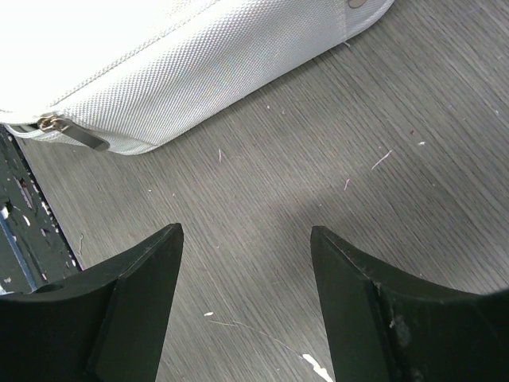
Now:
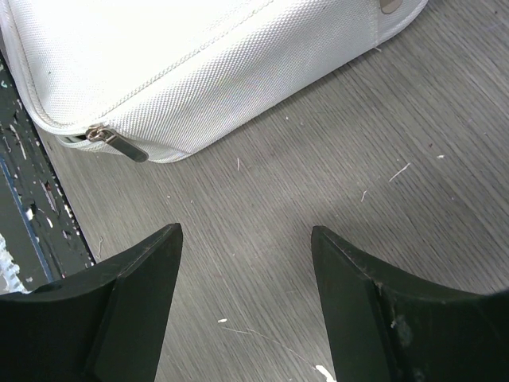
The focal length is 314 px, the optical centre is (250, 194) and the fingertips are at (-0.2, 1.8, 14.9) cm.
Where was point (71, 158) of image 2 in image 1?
[46, 153]
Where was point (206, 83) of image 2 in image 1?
[169, 72]
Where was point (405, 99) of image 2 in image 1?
[386, 85]
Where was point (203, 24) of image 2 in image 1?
[162, 10]
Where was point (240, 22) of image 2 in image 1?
[202, 9]
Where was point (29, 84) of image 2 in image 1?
out of view
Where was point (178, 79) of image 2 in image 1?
[137, 67]
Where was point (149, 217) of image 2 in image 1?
[131, 212]
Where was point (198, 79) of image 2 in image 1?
[159, 68]
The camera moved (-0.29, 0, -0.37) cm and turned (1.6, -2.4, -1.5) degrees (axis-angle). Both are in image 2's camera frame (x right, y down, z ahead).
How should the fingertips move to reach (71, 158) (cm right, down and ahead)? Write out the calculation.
Match in image 1: (46, 153)
Lens distortion: small
Without the rotation = (46, 153) rotated by (-1.6, 2.4, 1.5) degrees = (66, 158)
Parallax in x = 66 - 71 = -5 px, too small to triangulate
Depth ≈ 31.6 cm
Right of the camera ≈ -18.2 cm
Down from the camera ≈ -3.6 cm
From the fingertips = (right, down, depth) - fingertips = (-18.2, -3.6, 31.6) - (-0.2, 1.8, 14.9) = (-18.0, -5.4, 16.7) cm
Is that point where the fingertips would close? no
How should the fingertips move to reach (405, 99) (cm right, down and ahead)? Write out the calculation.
Match in image 1: (386, 85)
Lens distortion: small
Without the rotation = (386, 85) rotated by (-1.6, 2.4, 1.5) degrees = (403, 97)
Parallax in x = 403 - 405 = -2 px, too small to triangulate
Depth ≈ 19.9 cm
Right of the camera = (x - centre x) · depth / focal length = (405 - 250) · 19.9 / 314 = 9.8 cm
Down from the camera = (y - centre y) · depth / focal length = (99 - 194) · 19.9 / 314 = -6.0 cm
From the fingertips = (right, down, depth) - fingertips = (9.8, -6.0, 19.9) - (-0.2, 1.8, 14.9) = (10.0, -7.8, 5.0) cm
Is that point where the fingertips would close? no
